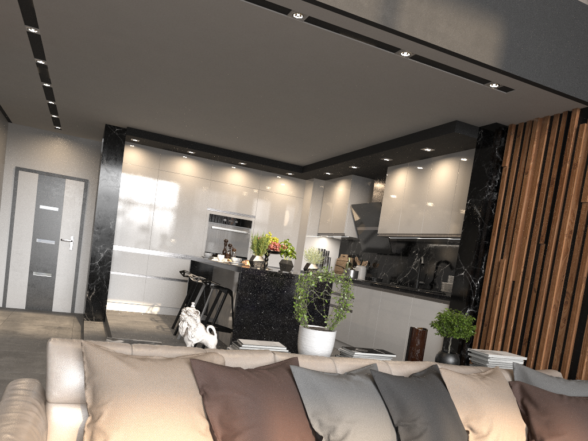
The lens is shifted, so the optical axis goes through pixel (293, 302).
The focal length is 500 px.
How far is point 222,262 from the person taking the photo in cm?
503

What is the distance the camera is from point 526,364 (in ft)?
12.5

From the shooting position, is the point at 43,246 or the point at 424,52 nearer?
the point at 424,52

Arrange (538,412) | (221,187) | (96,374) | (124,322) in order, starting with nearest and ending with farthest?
(96,374) < (538,412) < (124,322) < (221,187)

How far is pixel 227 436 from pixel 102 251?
5.24 metres

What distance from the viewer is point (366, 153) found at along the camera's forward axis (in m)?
5.64

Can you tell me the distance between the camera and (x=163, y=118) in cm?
566

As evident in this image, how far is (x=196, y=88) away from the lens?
4.42m

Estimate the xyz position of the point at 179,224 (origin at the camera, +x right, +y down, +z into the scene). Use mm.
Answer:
(-1636, -1115, 7177)

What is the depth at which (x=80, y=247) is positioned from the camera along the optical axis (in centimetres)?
768

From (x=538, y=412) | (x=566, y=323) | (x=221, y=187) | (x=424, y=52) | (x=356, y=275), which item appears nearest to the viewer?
(x=538, y=412)

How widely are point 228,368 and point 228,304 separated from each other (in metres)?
3.64

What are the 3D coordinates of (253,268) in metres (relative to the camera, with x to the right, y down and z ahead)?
(-0.36, -0.30, 4.49)

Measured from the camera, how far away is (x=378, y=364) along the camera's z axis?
2.62m

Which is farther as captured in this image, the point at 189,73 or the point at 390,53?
the point at 189,73

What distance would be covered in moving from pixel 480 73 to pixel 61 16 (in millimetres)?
2784

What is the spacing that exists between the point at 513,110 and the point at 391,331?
7.86ft

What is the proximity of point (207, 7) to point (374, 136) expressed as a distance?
8.54ft

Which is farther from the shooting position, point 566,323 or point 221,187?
point 221,187

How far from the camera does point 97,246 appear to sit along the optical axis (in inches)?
256

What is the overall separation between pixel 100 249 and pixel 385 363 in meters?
4.99

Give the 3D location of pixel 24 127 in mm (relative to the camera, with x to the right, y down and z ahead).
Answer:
(-3872, -2516, 7219)

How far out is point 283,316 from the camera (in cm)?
455
